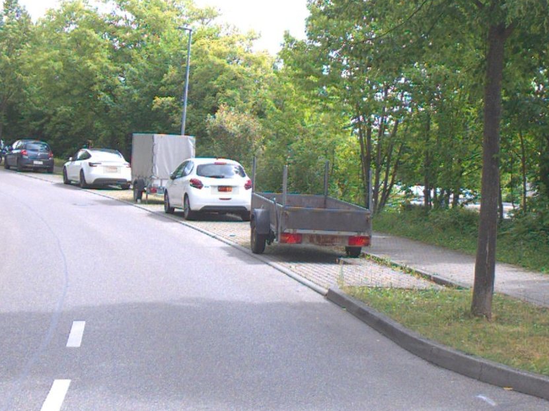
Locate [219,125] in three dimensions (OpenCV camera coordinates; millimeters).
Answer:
(-2048, -2844, 39542)

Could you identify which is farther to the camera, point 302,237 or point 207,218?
point 207,218

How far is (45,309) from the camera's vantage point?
11495 mm

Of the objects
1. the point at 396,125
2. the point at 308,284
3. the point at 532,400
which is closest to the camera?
the point at 532,400

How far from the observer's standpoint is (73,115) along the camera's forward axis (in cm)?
6466

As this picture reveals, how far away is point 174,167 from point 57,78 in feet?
79.2

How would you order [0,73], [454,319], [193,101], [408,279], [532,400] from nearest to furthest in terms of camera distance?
[532,400]
[454,319]
[408,279]
[193,101]
[0,73]

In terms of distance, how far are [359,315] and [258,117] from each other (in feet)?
104

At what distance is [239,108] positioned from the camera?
41.8 meters

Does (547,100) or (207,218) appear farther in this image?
(207,218)

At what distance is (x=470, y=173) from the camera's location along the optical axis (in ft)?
83.4

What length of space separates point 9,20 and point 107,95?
13179mm

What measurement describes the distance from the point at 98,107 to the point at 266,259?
132 ft

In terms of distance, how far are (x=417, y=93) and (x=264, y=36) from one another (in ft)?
73.9

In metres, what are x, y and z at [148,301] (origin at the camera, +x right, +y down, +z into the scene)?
(-1.44, 1.05, 12.22)

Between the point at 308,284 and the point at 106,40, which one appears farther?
the point at 106,40

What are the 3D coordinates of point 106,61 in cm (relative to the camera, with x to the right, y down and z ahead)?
(-800, -656, 5069)

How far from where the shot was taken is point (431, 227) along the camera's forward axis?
22.8m

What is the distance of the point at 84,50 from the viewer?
172 ft

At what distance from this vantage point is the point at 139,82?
48.0 metres

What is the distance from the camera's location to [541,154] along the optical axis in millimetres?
21612

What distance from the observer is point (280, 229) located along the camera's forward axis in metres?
17.0

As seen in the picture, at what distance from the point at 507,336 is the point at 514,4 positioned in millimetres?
2819
